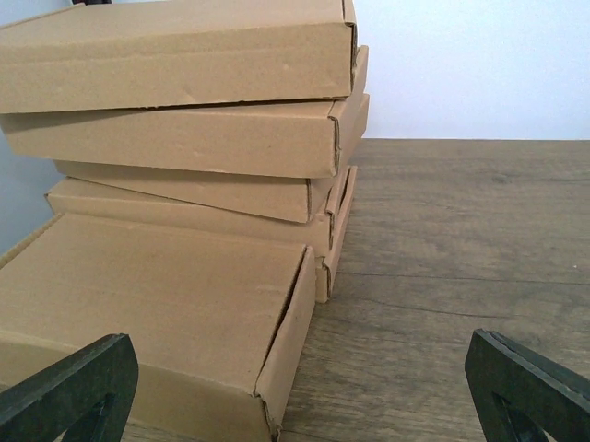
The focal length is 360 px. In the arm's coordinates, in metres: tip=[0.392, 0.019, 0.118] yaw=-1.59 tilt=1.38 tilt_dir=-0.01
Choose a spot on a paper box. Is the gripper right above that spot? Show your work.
Paper box: at (293, 140)
Going straight down, the gripper lands: below the picture
Offset right in the picture: about -0.003 m
Offset up in the picture: about 0.103 m
Picture right, in the arm's axes = (cos(yaw), sin(yaw)) = (cos(-1.59), sin(-1.59)) = (-0.019, -1.000)
Picture up, in the arm's axes = (-sin(yaw), cos(yaw)) = (1.000, -0.019)
Move = offset right * picture right + offset up * picture up = -0.003 * (-0.019, -1.000) + 0.103 * (1.000, -0.019) = (0.103, 0.001) m
Target = tip + move = (0.392, 0.019) + (0.103, 0.001) = (0.495, 0.020) m
Length of the move = sqrt(0.103^2 + 0.001^2) = 0.103 m
Lined up (within 0.02 m)? 0.103 >= 0.02, so no
